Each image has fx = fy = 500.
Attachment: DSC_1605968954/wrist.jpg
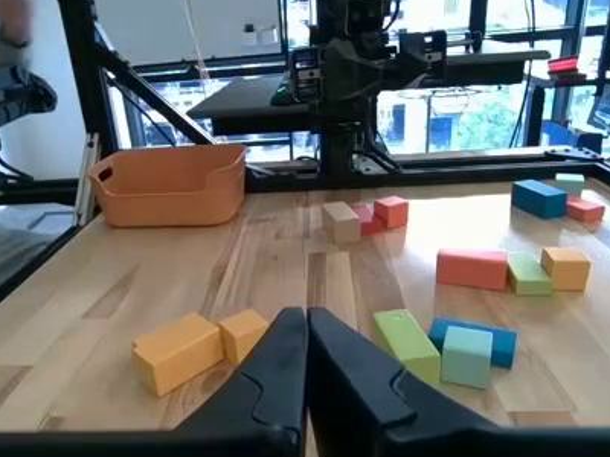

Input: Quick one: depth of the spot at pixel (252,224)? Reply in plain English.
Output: The spot at pixel (252,224) sits 25.1 inches from the camera.
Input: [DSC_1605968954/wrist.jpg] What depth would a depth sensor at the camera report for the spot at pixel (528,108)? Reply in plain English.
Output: In camera coordinates, the spot at pixel (528,108) has a depth of 96.5 inches.
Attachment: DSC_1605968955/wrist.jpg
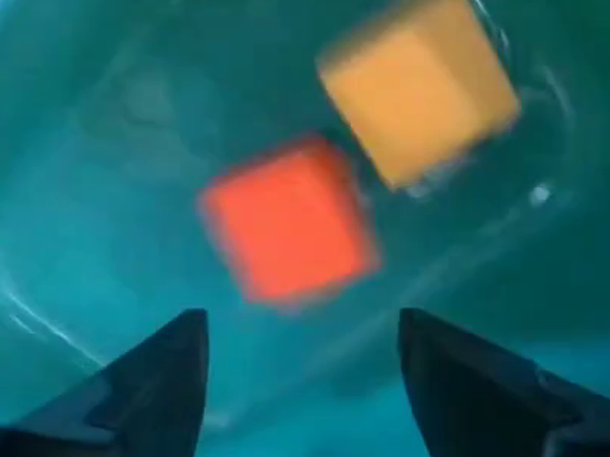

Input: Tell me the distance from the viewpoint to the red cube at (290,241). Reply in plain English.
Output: The red cube at (290,241) is at a depth of 4.5 inches.
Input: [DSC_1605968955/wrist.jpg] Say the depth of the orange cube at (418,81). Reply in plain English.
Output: Looking through the camera, the orange cube at (418,81) is about 4.0 inches away.
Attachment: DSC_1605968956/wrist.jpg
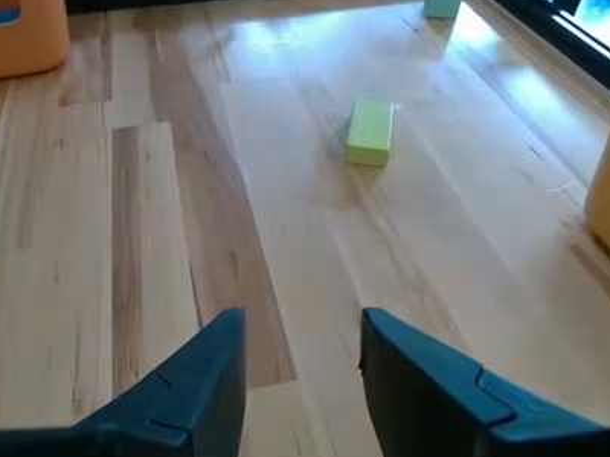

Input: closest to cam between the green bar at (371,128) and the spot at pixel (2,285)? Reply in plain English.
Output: Comparing the green bar at (371,128) with the spot at pixel (2,285), the nearer to the camera is the spot at pixel (2,285).
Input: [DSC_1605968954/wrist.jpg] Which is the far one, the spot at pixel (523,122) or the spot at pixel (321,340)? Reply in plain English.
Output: Of the spot at pixel (523,122) and the spot at pixel (321,340), the one sitting further away is the spot at pixel (523,122).
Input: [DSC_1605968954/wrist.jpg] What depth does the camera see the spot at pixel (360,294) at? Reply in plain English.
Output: The distance from the camera to the spot at pixel (360,294) is 18.4 inches.
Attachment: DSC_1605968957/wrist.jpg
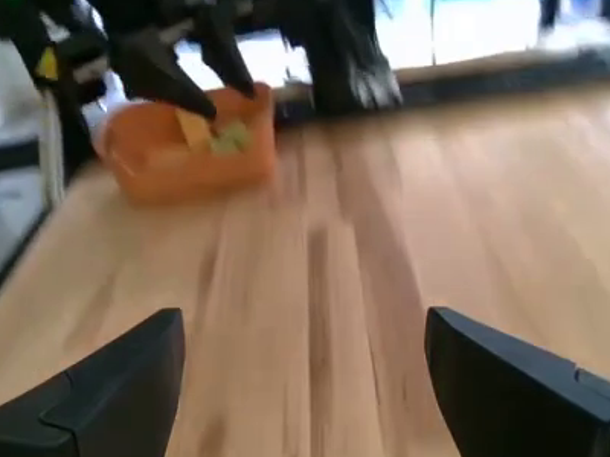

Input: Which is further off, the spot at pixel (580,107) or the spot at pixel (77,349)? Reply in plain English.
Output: Of the spot at pixel (580,107) and the spot at pixel (77,349), the more distant from the viewpoint is the spot at pixel (580,107).
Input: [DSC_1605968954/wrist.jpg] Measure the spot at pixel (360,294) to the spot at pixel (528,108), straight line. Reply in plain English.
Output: The real-world distance between the spot at pixel (360,294) and the spot at pixel (528,108) is approximately 90.8 inches.
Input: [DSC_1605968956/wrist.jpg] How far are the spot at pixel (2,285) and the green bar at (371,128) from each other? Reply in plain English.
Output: The estimated distance from the green bar at (371,128) to the spot at pixel (2,285) is 10.1 inches.
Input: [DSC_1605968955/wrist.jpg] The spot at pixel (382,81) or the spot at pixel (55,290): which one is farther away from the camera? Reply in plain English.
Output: Of the pair the spot at pixel (382,81) and the spot at pixel (55,290), the one farther out is the spot at pixel (55,290).
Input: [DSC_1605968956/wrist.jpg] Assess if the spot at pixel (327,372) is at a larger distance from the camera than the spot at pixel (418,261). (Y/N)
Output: N
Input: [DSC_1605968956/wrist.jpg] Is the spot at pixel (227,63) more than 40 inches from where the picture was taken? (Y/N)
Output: N
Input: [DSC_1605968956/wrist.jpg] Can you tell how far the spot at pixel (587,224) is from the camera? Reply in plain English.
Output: The camera is separated from the spot at pixel (587,224) by 12.7 inches.
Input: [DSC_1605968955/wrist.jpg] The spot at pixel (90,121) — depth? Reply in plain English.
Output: The depth of the spot at pixel (90,121) is 5.4 inches.
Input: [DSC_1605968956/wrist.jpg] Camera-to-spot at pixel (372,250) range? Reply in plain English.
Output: From where the picture was taken, the spot at pixel (372,250) is about 11.6 inches away.
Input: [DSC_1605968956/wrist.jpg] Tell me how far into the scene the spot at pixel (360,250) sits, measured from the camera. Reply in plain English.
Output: By my estimate, the spot at pixel (360,250) is 11.6 inches from the camera.
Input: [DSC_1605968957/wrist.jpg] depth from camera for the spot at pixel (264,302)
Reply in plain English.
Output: The spot at pixel (264,302) is at a depth of 16.2 inches.
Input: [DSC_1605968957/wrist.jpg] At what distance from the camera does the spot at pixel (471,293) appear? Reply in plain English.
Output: The estimated depth of the spot at pixel (471,293) from the camera is 15.4 inches.
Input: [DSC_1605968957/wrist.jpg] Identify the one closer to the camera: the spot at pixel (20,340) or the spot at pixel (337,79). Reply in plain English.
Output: Weighing the spot at pixel (20,340) against the spot at pixel (337,79) for camera distance, the nearer is the spot at pixel (20,340).
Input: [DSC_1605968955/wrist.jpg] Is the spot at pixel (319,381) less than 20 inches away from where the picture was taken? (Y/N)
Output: Y
